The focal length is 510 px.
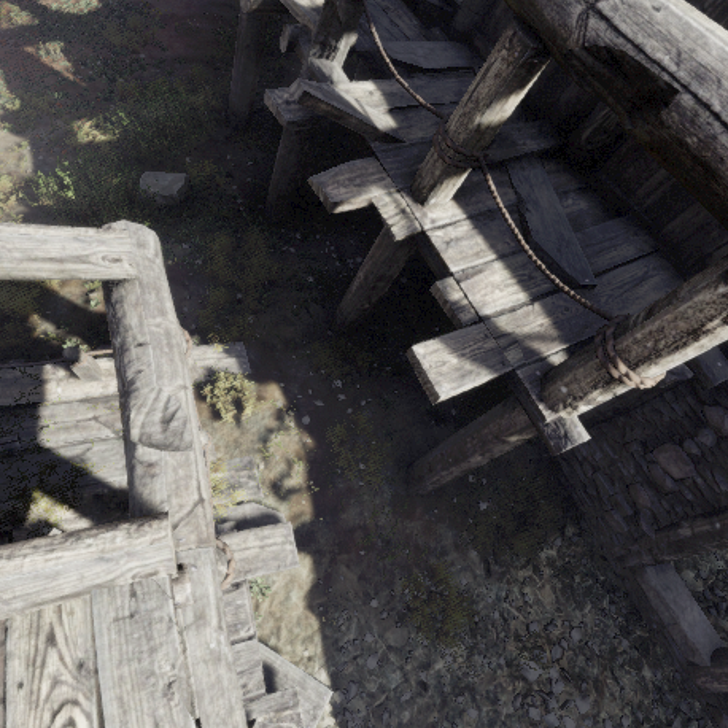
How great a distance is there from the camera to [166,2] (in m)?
10.6

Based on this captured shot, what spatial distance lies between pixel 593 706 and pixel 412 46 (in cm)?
865

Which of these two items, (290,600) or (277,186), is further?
(277,186)

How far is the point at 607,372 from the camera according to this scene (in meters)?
3.76

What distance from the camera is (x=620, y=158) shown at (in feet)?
18.4

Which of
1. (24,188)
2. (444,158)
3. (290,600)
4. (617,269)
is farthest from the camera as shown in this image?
(24,188)

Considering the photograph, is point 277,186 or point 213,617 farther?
point 277,186

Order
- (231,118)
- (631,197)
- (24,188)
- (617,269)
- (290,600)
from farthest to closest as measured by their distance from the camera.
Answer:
(231,118) > (24,188) > (290,600) > (631,197) > (617,269)

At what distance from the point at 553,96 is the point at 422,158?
1.97 meters

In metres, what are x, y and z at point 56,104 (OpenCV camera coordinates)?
(-5.38, -4.54, 8.39)

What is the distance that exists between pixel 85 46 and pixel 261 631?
10.7m

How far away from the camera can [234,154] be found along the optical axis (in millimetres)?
8800

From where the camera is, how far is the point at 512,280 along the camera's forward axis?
489 centimetres

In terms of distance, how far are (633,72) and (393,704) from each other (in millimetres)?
6614

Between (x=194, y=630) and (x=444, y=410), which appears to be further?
(x=444, y=410)

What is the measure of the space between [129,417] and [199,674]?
174 centimetres

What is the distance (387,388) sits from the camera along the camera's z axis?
22.6 feet

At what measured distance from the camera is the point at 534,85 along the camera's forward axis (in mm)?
6222

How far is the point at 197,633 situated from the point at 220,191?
279 inches

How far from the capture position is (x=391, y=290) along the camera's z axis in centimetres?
777

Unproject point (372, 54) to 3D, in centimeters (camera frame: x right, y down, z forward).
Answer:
(8, -377, 621)

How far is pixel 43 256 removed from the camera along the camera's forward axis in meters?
3.51

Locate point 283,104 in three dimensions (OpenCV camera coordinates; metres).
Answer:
(-0.84, -2.67, 5.15)
